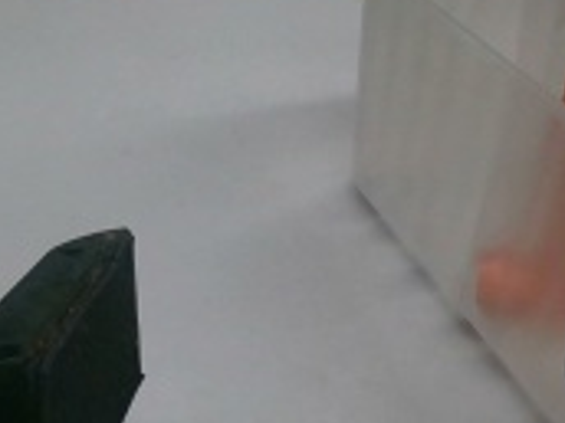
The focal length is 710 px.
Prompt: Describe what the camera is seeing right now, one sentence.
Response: A blurry view of a translucent plastic-looking container with something orange showing through its side, sitting on a pale grey-white surface, with a dark gripper finger at the lower left.

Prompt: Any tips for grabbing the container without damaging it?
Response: Grip it gently, since the walls look thin and could flex.

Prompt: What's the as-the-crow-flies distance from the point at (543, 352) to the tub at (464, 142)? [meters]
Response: 0.062

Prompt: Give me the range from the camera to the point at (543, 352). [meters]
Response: 0.194

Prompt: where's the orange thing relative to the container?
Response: Seemingly inside it, behind the see-through wall

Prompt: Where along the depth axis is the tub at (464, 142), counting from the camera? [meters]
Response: 0.201

